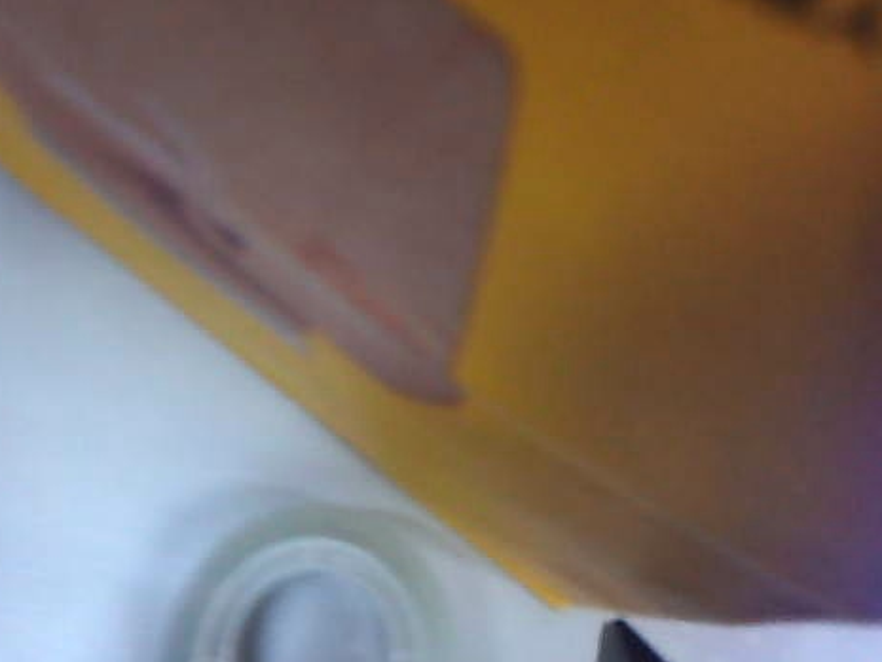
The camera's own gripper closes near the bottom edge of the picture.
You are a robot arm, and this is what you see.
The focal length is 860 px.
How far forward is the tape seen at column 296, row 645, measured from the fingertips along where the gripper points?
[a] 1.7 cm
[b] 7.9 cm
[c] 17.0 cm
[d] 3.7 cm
d
